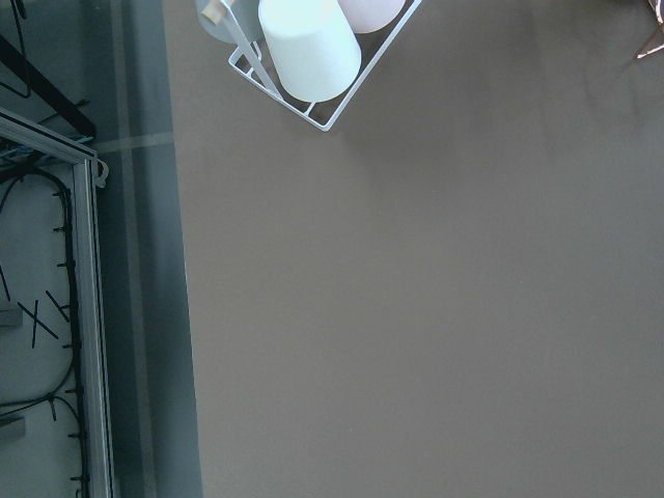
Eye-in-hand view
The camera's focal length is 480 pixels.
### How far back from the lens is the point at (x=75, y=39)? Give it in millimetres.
Roughly 1515 millimetres.

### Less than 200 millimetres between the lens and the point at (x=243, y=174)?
No.

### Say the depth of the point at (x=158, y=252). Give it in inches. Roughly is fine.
Roughly 56 inches.

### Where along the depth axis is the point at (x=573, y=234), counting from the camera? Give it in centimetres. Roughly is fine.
Roughly 47 centimetres.

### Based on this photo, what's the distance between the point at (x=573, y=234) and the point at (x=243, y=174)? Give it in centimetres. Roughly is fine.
Roughly 34 centimetres.

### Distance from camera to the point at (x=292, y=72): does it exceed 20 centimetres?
Yes.

